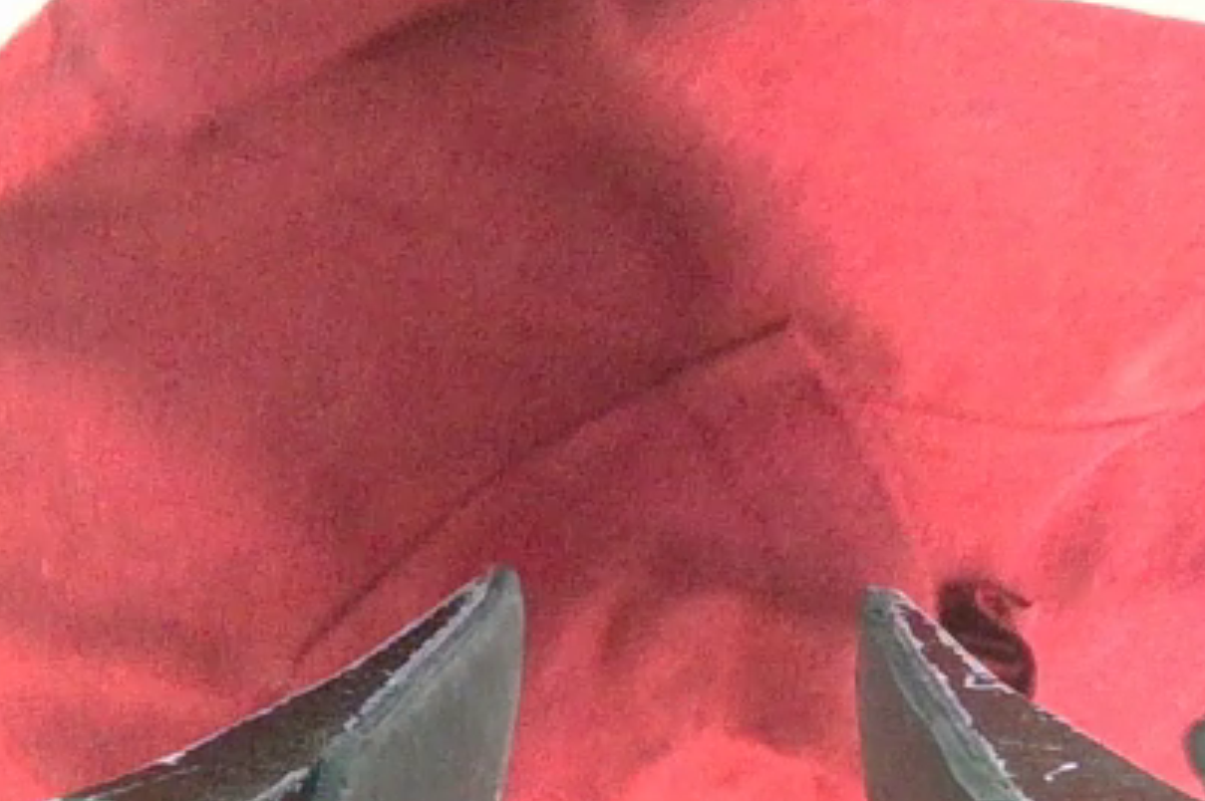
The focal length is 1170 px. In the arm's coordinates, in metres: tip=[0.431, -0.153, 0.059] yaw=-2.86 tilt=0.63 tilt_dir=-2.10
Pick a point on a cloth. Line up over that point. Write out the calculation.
Cloth: at (713, 270)
Spot straight below the gripper: (565, 473)
Error right in the picture: about 0.024 m
Error up in the picture: about 0.030 m
Picture right, in the arm's axes = (cos(yaw), sin(yaw)) = (cos(-2.86), sin(-2.86)) = (-0.961, -0.278)
Picture up, in the arm's axes = (-sin(yaw), cos(yaw)) = (0.278, -0.961)
Move = error right * picture right + error up * picture up = 0.024 * (-0.961, -0.278) + 0.030 * (0.278, -0.961) = (-0.015, -0.036) m
Goal = tip + move = (0.431, -0.153) + (-0.015, -0.036) = (0.416, -0.189) m
Length of the move = sqrt((-0.015)^2 + (-0.036)^2) = 0.039 m
Already lined up (within 0.02 m)? 0.039 >= 0.02, so no
